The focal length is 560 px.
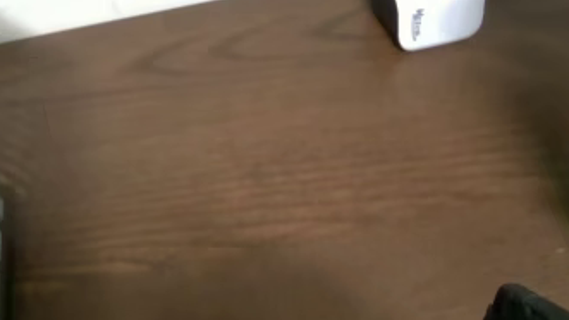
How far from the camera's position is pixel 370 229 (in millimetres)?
439

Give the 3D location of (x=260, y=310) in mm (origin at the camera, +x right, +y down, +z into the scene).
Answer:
(-18, 104, 399)

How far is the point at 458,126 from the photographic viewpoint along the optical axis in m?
0.505

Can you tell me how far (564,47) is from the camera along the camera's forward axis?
0.567 meters

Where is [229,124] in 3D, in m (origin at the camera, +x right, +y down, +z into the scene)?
(-0.053, -0.033, 0.519)

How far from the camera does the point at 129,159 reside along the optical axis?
49.7 centimetres

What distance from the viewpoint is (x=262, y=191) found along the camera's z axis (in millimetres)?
466

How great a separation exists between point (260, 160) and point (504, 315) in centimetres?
39.7

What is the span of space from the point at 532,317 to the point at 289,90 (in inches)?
18.39

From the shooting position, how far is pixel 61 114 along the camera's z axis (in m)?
0.539

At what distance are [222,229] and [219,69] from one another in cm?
19.7

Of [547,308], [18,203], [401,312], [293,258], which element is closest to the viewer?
[547,308]

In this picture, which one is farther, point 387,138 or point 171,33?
point 171,33

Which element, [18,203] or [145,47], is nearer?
[18,203]

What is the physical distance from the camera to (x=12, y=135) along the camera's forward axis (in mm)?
524

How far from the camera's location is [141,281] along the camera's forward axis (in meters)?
0.415

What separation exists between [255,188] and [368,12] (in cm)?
26.8

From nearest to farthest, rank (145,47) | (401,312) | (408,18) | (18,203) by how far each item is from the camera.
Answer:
(401,312), (18,203), (408,18), (145,47)

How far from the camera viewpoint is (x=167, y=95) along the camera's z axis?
0.551 meters

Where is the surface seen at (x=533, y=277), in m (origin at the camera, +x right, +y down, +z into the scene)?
(0.167, 0.079, 0.410)

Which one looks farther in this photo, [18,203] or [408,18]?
[408,18]

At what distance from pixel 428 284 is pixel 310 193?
0.368ft

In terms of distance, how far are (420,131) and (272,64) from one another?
16.4cm
